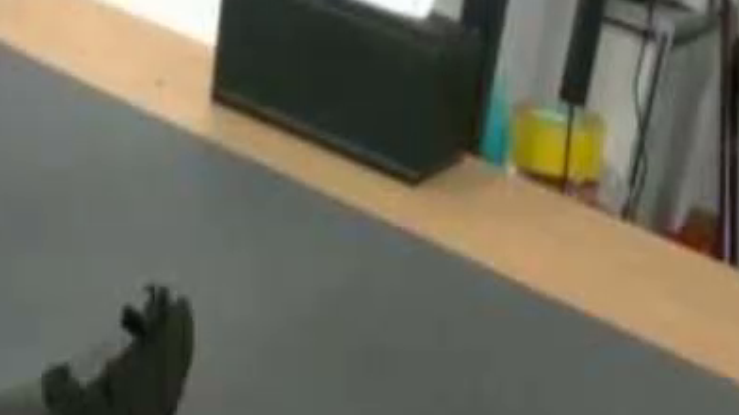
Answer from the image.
**Question:** How long is the black tissue box from one end to the other?
**Answer:** 24.1 cm.

**Question:** If I'm looking through this camera, how far away is the black tissue box?
**Answer:** 76.9 cm.

